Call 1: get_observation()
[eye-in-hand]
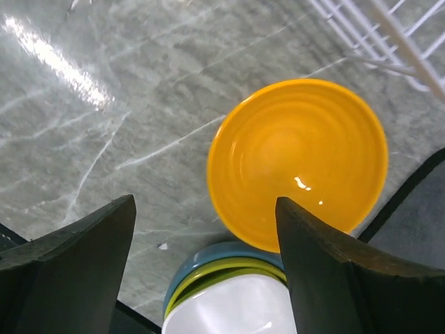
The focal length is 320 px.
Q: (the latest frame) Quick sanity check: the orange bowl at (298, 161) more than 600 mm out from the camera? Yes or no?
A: No.
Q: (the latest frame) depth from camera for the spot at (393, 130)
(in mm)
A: 271 mm.
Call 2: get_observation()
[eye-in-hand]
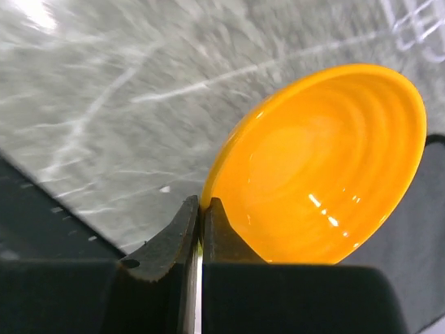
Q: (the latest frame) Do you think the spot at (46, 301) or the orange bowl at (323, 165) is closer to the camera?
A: The spot at (46, 301).
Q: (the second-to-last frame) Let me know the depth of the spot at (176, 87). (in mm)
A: 246 mm.
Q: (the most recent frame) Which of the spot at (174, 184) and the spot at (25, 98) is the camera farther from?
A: The spot at (174, 184).
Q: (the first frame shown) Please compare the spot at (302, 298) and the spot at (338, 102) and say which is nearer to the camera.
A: The spot at (302, 298).
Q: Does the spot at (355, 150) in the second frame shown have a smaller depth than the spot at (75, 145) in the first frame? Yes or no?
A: Yes.
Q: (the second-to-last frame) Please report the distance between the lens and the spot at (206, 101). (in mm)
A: 251 mm.
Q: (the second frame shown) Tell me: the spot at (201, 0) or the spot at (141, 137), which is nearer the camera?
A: The spot at (201, 0).
